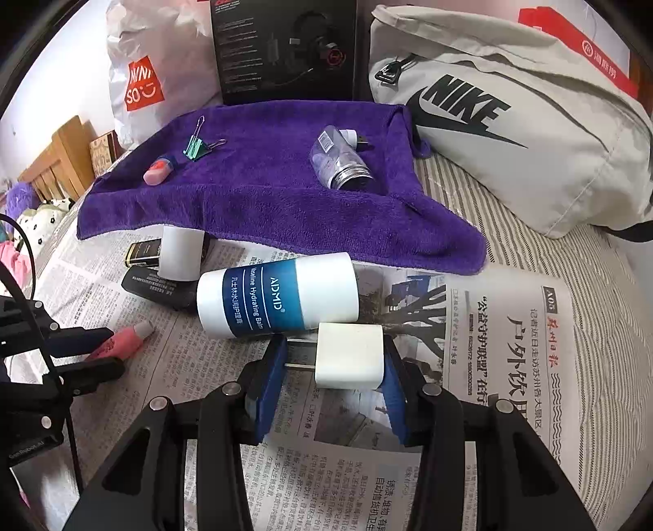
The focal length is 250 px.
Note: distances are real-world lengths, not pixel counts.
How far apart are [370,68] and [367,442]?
400mm

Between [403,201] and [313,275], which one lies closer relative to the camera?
[313,275]

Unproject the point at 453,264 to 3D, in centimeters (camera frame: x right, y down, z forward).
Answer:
(7.4, -0.8, 14.1)

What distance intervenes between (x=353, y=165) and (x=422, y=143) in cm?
14.2

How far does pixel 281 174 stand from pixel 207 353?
0.533 feet

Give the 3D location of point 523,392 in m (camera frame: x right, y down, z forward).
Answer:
(0.112, 0.066, 0.103)

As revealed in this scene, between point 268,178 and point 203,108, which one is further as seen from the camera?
point 203,108

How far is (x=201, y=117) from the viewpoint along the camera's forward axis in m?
0.27

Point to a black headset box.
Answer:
(286, 49)

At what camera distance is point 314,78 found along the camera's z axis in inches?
10.39

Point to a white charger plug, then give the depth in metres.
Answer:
[349, 356], 0.099 metres

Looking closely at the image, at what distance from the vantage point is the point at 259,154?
0.23m

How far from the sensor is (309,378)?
117 mm

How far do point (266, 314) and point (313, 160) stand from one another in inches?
5.81

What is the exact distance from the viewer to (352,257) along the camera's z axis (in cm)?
15.4

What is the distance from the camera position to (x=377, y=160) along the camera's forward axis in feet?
0.73

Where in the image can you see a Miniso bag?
[147, 74]

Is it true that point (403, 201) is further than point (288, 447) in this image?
Yes

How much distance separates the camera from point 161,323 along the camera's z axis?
0.430 feet

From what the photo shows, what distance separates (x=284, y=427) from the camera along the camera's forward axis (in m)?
0.10

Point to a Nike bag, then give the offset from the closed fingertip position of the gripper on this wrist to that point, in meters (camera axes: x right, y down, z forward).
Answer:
(510, 110), offset (0.156, -0.183, 0.011)
